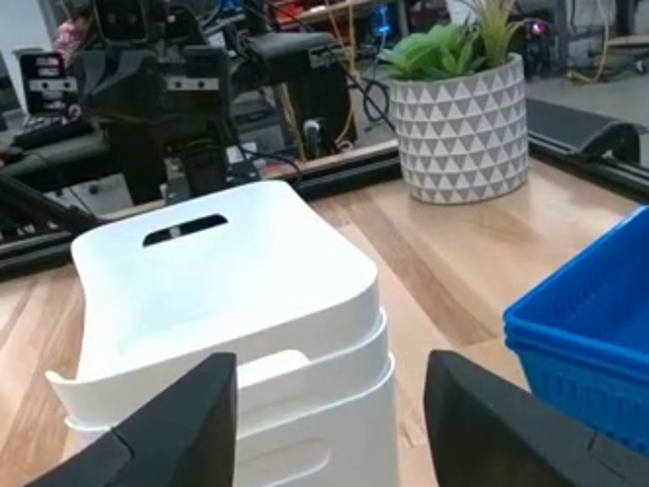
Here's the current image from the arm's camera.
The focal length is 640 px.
Question: Determine whether the point at column 137, row 399 is positioned farther from the camera than the point at column 386, row 153. True or false?
Answer: False

Question: The point at column 546, row 378 and the point at column 524, row 141: which of them is farther from the lens? Answer in a sentence.
Answer: The point at column 524, row 141 is the more distant one.

Question: The point at column 47, row 313 — depth in m? Tell me briefly.
Answer: Roughly 0.568 m from the viewpoint.

